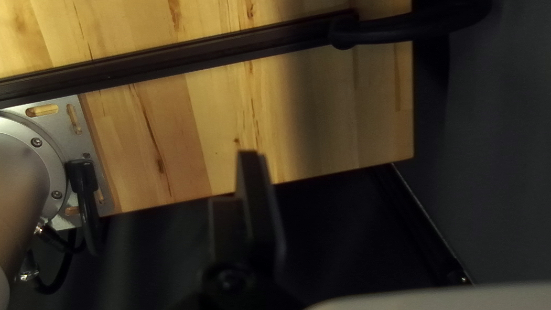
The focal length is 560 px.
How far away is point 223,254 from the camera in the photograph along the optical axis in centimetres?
11.1

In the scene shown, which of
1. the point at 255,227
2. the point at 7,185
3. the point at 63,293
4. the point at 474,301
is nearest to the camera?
the point at 474,301

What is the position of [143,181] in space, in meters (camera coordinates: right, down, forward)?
(-0.123, 0.024, 0.508)

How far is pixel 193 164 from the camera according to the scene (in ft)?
1.667

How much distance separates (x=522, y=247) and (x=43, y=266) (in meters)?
0.468

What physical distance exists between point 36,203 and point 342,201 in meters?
0.427

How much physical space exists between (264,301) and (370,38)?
359mm

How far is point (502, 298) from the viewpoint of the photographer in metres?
0.082

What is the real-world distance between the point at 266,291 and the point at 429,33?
0.364 meters

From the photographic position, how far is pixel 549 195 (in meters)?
0.509

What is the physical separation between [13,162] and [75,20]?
0.407 feet

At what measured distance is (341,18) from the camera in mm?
454

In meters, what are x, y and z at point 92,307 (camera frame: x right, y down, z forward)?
(-0.200, 0.167, 0.581)

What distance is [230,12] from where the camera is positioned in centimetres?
45.1

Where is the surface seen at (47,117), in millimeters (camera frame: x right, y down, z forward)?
(-197, -33, 464)

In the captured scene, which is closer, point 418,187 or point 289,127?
point 289,127

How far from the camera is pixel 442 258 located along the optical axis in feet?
2.292

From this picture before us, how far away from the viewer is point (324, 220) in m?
0.720

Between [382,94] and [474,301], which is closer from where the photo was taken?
[474,301]

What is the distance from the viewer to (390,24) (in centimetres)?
43.1

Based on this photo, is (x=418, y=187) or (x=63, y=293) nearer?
(x=63, y=293)

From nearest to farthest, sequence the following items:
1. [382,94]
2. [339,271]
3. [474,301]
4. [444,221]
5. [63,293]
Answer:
[474,301] < [382,94] < [63,293] < [339,271] < [444,221]
